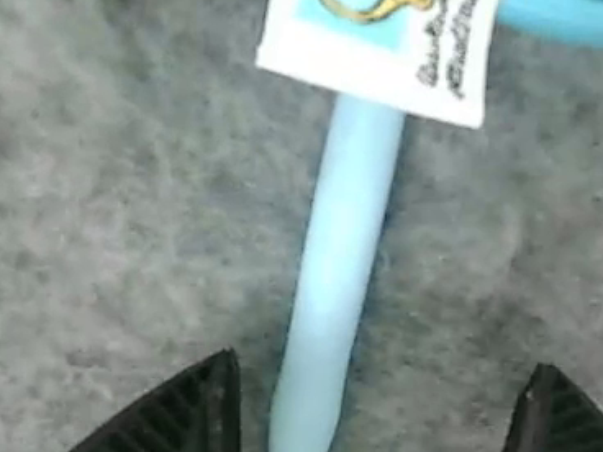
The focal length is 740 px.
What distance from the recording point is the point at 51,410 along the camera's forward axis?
11.9 centimetres

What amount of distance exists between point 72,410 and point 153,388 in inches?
0.66

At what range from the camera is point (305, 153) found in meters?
0.117

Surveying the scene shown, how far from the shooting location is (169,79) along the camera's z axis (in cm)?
11.3

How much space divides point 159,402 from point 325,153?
0.045m

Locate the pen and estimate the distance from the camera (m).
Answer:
(338, 244), 0.113 m

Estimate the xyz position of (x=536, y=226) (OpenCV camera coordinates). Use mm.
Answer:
(39, 0, 123)

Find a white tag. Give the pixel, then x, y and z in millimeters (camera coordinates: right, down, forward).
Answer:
(385,0), at (10, -27, 90)

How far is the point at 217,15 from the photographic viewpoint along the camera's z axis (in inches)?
4.42

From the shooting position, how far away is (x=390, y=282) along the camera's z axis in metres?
0.122

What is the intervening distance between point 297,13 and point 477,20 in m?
0.022

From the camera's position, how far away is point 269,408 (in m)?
0.122

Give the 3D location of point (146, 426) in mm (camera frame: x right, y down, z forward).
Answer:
(-22, 29, 104)

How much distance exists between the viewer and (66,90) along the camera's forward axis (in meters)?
0.112

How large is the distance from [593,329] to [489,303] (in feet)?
0.064

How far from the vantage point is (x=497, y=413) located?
12.7 cm
